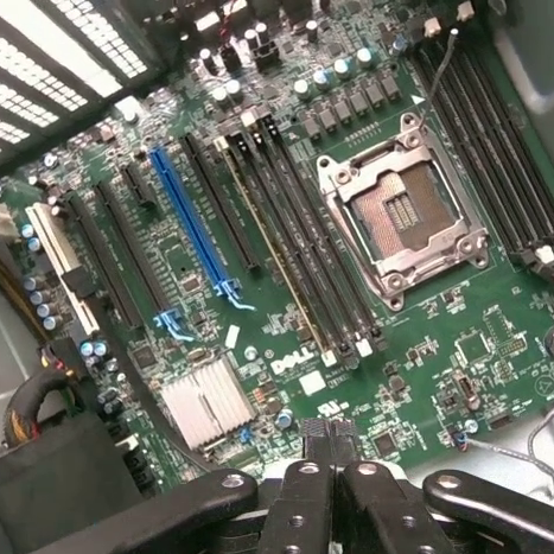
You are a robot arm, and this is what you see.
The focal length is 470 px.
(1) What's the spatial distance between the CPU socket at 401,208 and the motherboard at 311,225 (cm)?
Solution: 5.5
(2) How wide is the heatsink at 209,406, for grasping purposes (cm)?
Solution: 4.4
